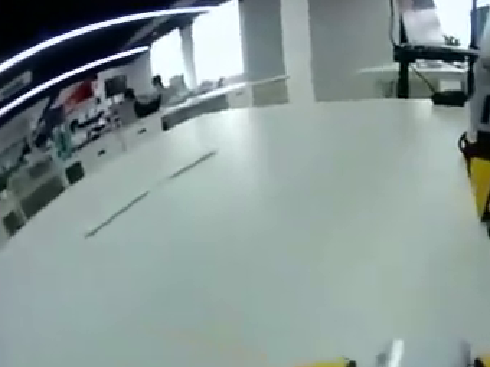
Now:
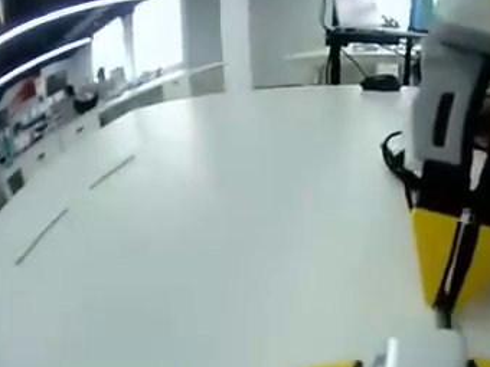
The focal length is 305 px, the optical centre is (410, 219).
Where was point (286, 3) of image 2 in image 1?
[346, 19]
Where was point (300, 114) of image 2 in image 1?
[379, 123]
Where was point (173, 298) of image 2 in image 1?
[278, 263]
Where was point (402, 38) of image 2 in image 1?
[465, 55]
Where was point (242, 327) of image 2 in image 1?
[349, 285]
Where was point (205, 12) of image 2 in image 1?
[265, 26]
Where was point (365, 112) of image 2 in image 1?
[440, 124]
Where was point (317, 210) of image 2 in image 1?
[410, 201]
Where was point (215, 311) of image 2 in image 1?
[322, 273]
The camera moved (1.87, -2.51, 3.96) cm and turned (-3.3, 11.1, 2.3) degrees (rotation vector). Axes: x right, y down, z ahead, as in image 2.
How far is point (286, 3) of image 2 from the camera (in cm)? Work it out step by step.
In image 1: (346, 19)
Lens distortion: too large to triangulate
Depth by eye ≈ 363.3 cm
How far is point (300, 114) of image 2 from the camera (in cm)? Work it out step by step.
In image 1: (379, 123)
Lens distortion: too large to triangulate
Depth by eye ≈ 47.5 cm
